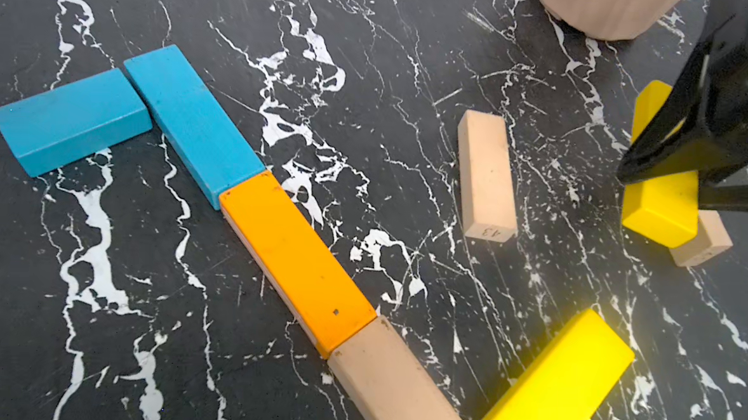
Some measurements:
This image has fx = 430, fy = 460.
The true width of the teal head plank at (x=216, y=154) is 3 cm.
